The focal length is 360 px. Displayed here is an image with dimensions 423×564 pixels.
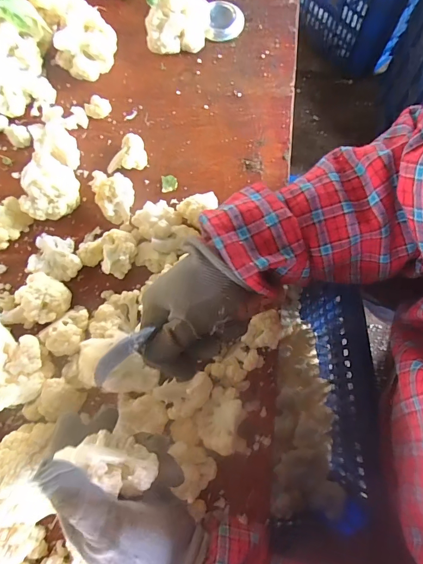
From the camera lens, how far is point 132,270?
427 mm

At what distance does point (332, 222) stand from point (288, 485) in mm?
457

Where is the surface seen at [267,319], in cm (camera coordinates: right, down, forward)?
(5.8, 3.9, 37.1)

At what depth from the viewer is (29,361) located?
346mm

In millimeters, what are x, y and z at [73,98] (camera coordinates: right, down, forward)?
(-177, -236, 490)

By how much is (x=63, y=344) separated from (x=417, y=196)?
13.24 inches

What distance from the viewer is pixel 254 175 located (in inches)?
17.78

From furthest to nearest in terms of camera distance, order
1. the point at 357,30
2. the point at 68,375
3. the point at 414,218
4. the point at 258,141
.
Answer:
the point at 357,30, the point at 258,141, the point at 68,375, the point at 414,218

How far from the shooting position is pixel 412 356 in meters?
0.261

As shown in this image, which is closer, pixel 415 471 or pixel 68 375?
pixel 415 471

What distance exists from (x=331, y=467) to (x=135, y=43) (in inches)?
27.47

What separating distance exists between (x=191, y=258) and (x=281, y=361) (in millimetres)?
403

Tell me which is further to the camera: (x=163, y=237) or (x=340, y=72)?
(x=340, y=72)

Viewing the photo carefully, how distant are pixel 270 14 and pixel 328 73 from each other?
57.5 centimetres

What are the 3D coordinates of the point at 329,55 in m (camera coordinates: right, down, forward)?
(0.322, -0.617, 1.011)

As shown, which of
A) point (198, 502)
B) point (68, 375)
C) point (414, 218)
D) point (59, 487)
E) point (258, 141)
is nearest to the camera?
point (59, 487)

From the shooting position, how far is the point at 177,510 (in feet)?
0.871

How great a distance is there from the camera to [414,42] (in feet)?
2.651

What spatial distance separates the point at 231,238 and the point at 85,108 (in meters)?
0.327

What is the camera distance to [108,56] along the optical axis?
47.7cm

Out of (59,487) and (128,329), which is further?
(128,329)

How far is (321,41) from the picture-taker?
99.2cm

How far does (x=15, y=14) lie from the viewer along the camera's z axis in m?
0.416
